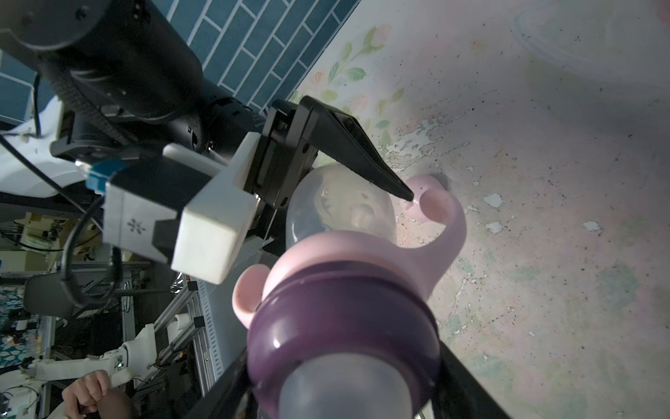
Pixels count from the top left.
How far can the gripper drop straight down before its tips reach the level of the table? approx. 300 millimeters
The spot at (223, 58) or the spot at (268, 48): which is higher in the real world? the spot at (223, 58)
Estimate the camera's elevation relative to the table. approx. 386 millimeters
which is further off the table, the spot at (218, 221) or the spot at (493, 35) the spot at (218, 221)
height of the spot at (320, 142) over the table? approx. 283 millimeters
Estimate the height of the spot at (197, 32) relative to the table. approx. 202 millimeters
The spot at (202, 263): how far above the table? approx. 334 millimeters
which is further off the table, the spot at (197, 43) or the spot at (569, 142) the spot at (197, 43)
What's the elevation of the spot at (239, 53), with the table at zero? approx. 121 millimeters
